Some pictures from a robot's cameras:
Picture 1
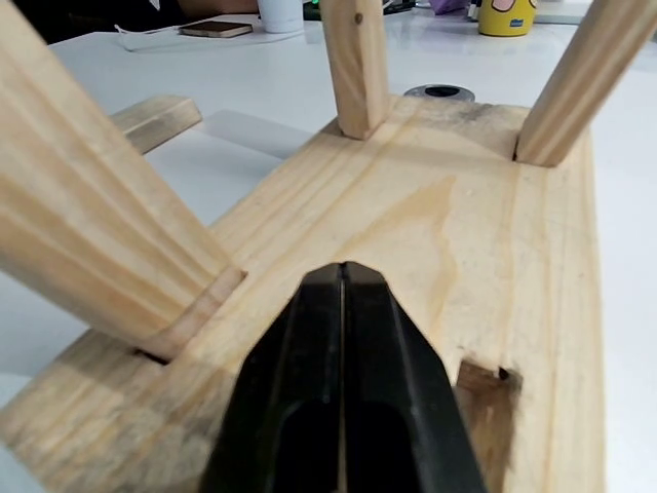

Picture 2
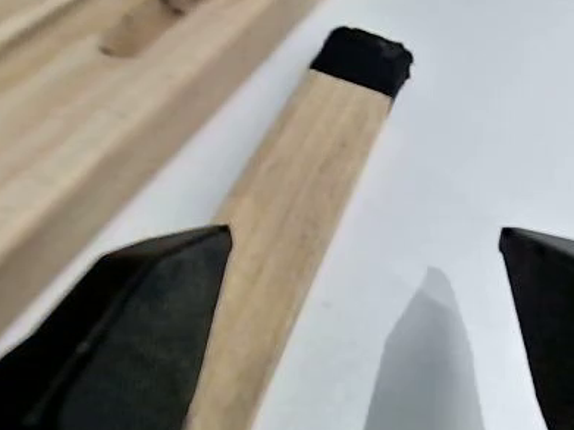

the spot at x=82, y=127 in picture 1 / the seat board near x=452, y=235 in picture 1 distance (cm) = 11.3
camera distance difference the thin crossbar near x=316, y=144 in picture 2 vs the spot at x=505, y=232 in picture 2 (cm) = 2.7
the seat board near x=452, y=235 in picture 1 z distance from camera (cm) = 11.9
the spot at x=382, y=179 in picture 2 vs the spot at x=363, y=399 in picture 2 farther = spot at x=382, y=179 in picture 2
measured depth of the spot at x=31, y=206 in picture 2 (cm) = 10.8
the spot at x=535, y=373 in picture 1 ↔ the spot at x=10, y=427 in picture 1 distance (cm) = 14.1
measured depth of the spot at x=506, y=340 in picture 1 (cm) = 9.0
